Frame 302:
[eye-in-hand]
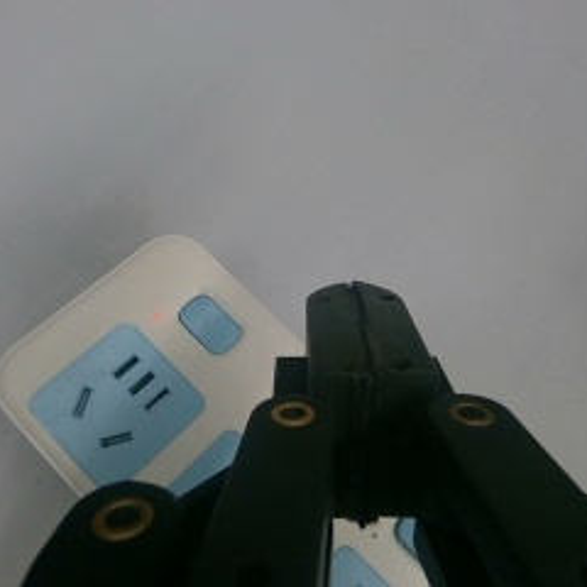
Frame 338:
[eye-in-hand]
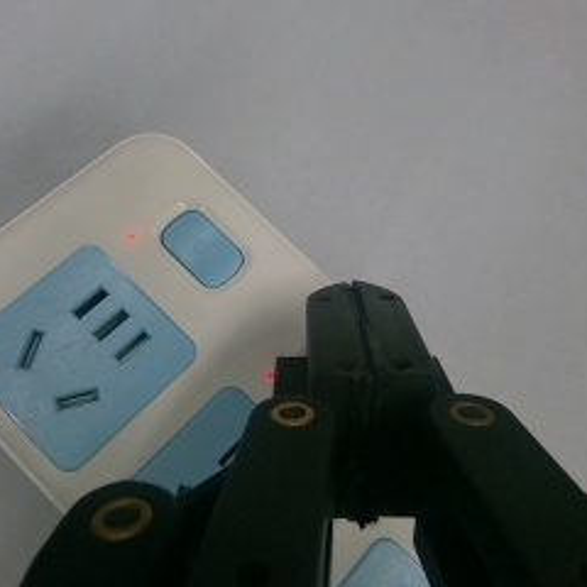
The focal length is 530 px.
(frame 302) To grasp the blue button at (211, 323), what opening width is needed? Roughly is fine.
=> 1 cm.
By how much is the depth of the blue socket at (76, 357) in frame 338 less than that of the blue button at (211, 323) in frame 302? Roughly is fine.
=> 5 cm.
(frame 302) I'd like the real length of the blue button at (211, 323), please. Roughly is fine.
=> 2 cm.
